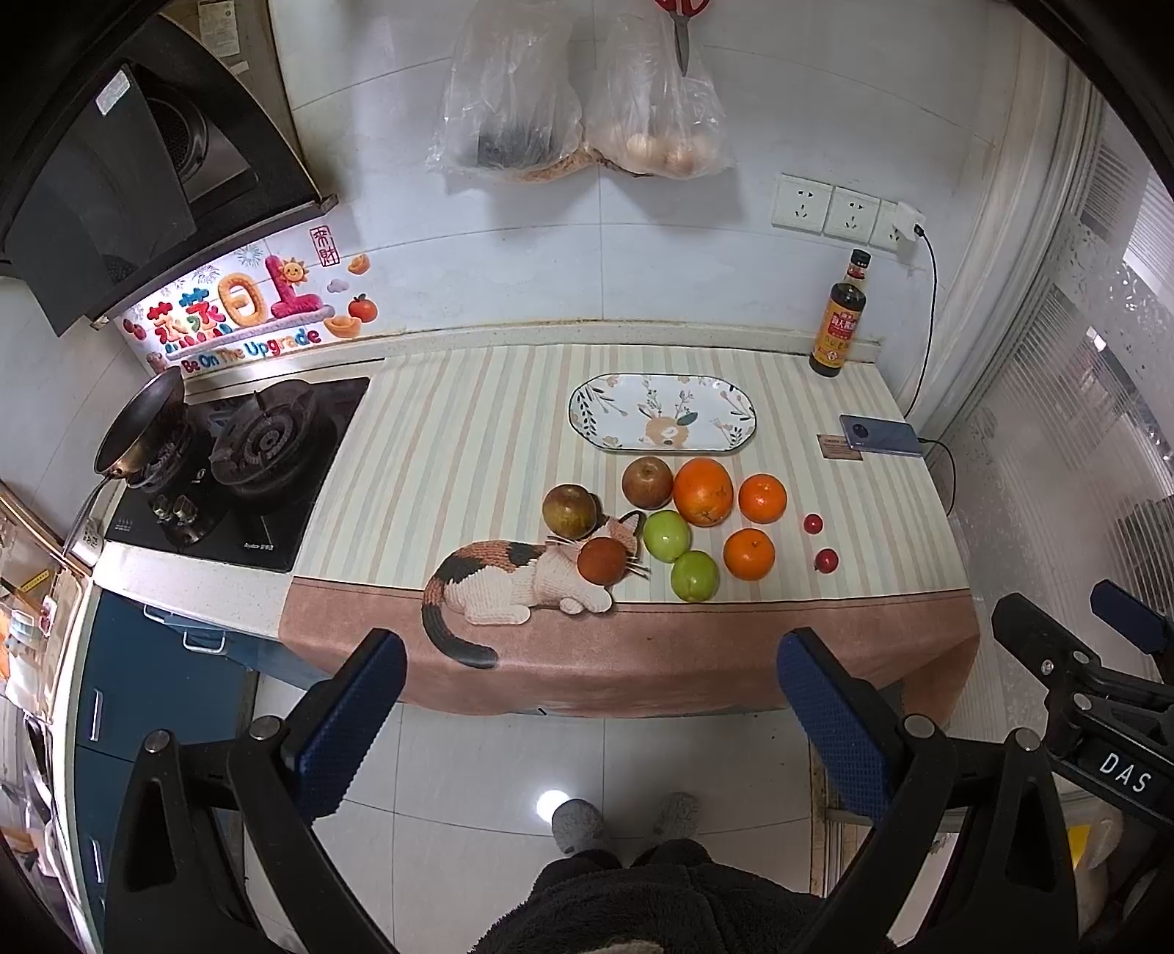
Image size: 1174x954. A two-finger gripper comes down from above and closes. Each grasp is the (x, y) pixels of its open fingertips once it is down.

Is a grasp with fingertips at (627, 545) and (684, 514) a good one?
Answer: No

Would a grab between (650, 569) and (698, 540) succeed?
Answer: Yes

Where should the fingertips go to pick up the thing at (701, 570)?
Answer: [[641, 567], [710, 551]]

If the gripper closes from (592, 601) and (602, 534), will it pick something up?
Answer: Yes

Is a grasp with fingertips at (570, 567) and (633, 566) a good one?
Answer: Yes

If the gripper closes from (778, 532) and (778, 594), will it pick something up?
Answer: No

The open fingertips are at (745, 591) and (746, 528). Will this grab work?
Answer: Yes

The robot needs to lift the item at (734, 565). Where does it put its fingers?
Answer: [[717, 542], [775, 577]]

